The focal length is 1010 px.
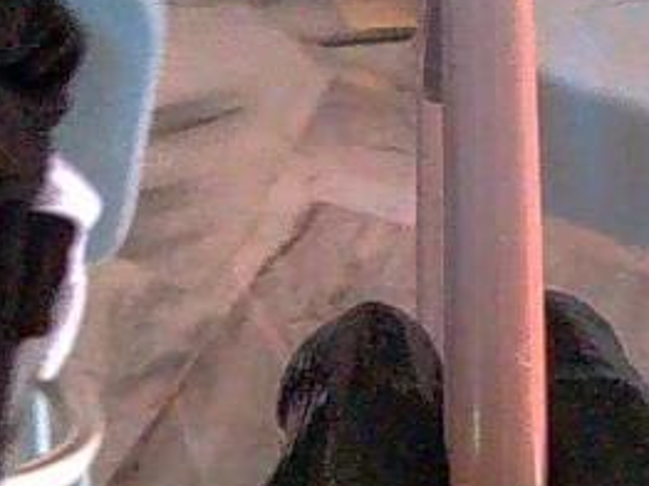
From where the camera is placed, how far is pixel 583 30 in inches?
10.36

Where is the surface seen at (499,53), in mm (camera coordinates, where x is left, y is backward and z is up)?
(-14, -81, 15)

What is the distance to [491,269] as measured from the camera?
71 millimetres

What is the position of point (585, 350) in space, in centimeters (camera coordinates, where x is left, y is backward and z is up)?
(-2.1, -7.8, -0.9)

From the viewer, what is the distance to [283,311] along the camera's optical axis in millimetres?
1256

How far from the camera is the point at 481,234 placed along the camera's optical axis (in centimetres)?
7.3

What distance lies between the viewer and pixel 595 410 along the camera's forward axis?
0.230 ft

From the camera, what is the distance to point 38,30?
0.43 m

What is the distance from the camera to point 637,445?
6.7 cm

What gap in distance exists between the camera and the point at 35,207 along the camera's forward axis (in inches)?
14.82

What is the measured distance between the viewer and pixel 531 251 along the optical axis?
72 millimetres

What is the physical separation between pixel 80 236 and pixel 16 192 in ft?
0.09

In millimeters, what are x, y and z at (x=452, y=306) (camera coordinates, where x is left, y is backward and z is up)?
(-9, -70, -4)
